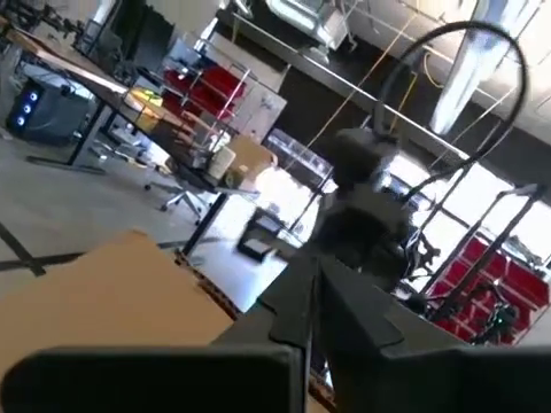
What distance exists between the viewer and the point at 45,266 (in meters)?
1.985

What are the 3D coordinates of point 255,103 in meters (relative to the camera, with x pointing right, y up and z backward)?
(-0.227, 1.170, -4.257)

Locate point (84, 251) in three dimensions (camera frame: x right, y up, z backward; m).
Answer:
(-1.175, -0.280, -2.297)

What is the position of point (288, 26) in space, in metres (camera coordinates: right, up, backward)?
(0.161, 2.167, -4.486)

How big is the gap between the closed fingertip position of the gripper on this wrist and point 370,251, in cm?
23.7

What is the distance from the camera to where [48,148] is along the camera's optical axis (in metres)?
3.271

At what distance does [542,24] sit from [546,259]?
2.152 meters

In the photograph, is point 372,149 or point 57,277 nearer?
point 57,277

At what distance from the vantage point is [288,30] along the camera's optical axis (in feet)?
14.703

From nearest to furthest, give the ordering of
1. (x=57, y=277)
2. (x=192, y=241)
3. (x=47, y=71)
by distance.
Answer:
(x=57, y=277), (x=192, y=241), (x=47, y=71)

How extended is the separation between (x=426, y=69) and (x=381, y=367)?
459.4 cm

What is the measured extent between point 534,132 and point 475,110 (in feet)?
1.972

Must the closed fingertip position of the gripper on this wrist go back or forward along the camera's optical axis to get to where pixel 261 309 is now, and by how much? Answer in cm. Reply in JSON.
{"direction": "back", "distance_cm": 3.8}

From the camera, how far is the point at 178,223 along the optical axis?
3.507 metres

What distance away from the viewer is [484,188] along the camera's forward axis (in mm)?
3822

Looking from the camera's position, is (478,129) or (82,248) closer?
(82,248)

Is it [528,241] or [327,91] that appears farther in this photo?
[327,91]

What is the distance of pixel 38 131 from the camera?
3.156 metres

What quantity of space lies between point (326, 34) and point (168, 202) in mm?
2546

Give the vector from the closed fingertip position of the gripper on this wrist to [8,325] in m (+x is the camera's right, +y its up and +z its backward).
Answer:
(-0.169, -0.050, -0.110)

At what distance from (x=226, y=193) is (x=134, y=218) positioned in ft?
3.314

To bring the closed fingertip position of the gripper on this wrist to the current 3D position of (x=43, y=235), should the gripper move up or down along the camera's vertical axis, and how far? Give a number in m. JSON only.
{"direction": "down", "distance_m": 0.153}

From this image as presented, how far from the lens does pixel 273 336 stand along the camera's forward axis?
2.39 inches

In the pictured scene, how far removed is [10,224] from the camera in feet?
6.941

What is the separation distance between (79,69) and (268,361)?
11.431 ft

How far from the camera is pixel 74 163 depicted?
10.521 feet

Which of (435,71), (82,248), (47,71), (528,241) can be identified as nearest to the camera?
(82,248)
